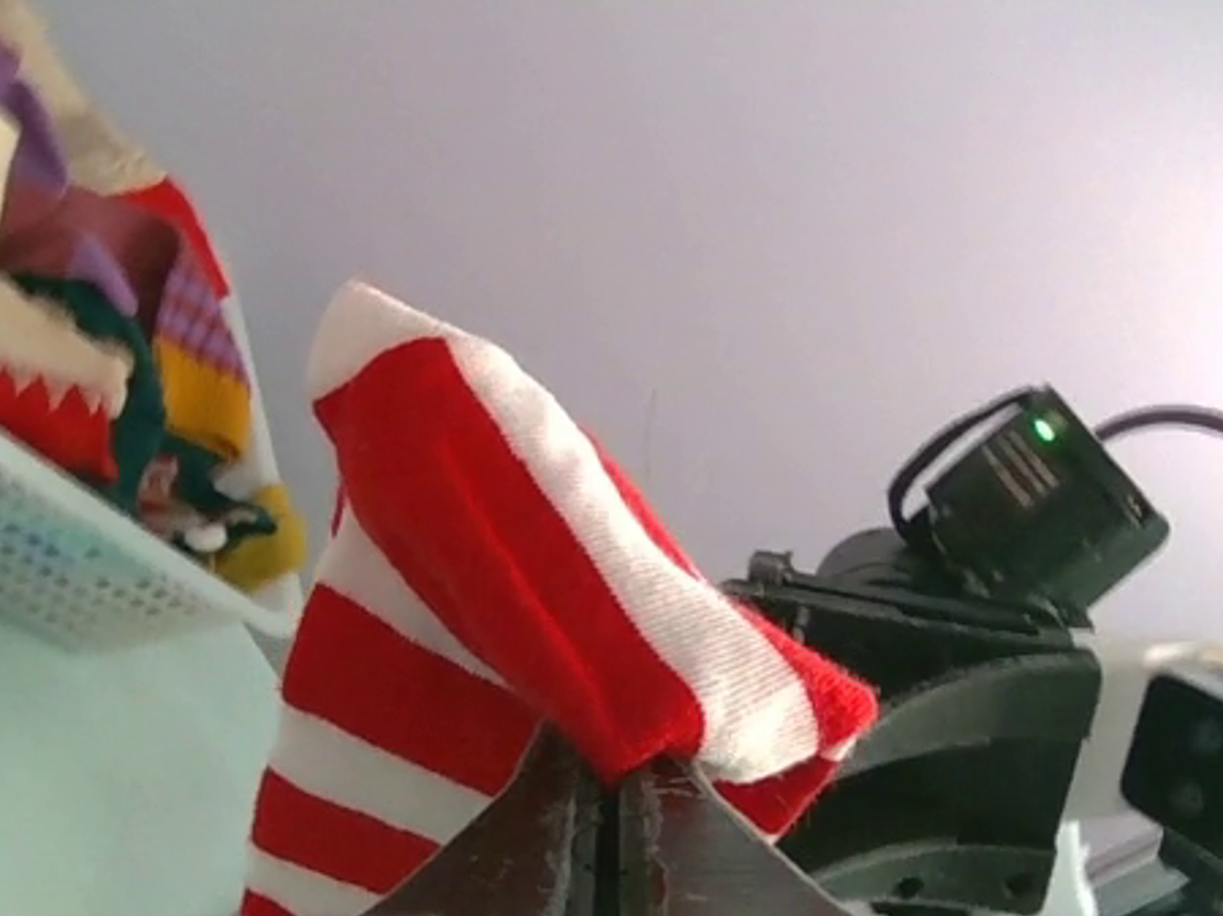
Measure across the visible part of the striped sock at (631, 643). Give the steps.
Actual span ≈ 7.0 cm
Edges: (309, 602), (840, 670)
Apparent span = √((840 - 309)² + (670 - 602)²) = 535 px
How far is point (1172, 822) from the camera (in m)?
0.304
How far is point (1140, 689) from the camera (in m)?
0.307
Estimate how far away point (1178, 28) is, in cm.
74.1
